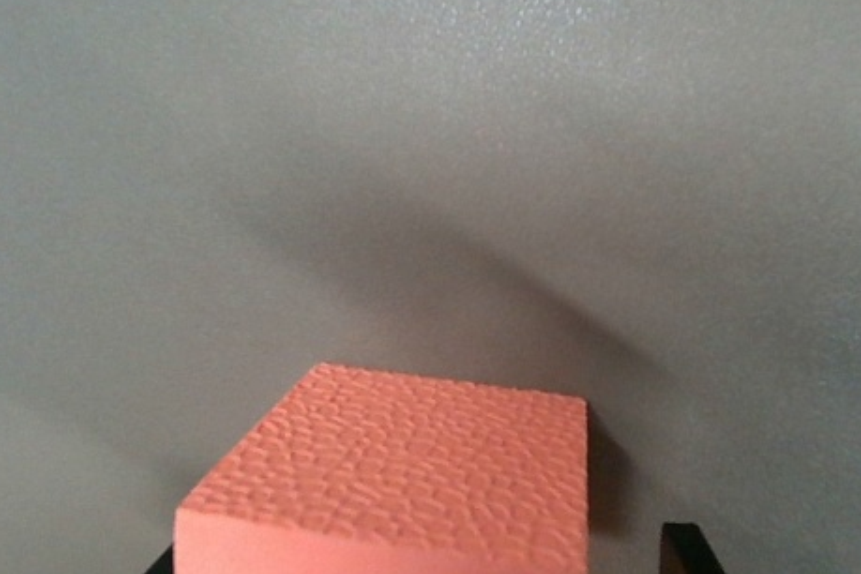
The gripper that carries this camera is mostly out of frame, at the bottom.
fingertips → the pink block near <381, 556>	6.2 centimetres
